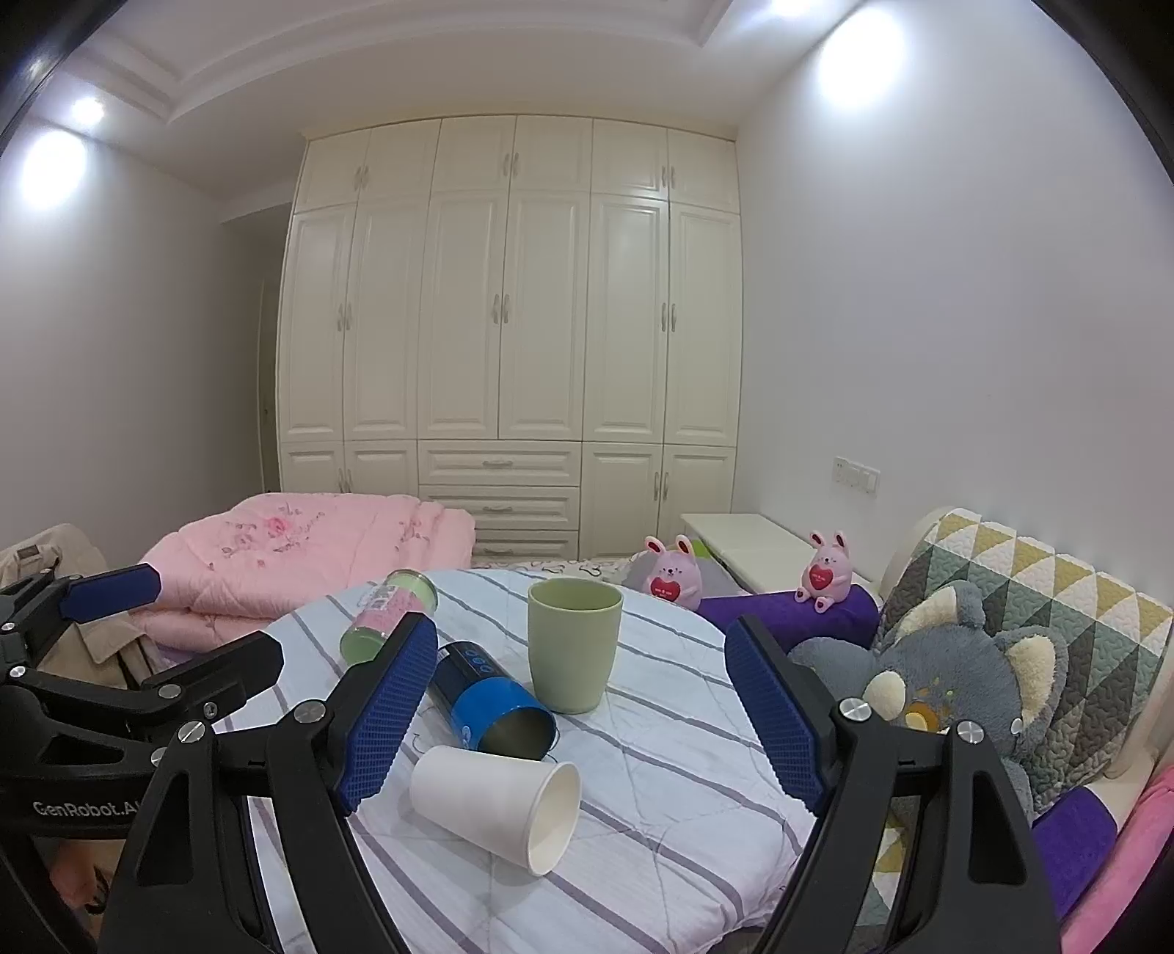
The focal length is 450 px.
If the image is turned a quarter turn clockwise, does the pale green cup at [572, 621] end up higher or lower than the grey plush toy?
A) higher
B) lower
A) higher
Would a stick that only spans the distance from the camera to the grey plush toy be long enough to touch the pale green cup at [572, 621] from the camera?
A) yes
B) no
A) yes
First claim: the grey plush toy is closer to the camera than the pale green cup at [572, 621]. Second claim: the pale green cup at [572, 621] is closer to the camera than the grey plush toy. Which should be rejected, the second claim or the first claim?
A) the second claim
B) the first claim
B) the first claim
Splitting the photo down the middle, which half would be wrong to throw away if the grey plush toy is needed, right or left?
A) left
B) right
B) right
